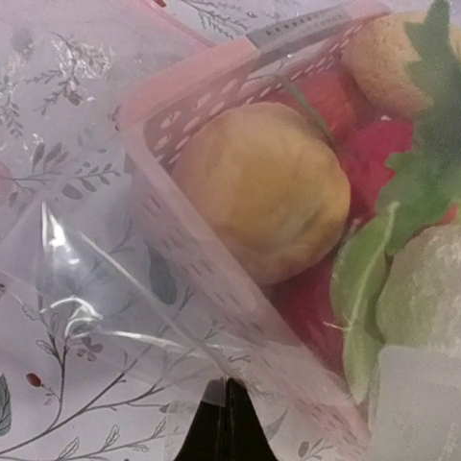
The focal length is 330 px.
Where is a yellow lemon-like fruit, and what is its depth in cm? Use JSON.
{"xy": [260, 173], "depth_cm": 10.8}
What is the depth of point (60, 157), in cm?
15.5
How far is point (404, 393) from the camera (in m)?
0.078
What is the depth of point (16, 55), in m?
0.154
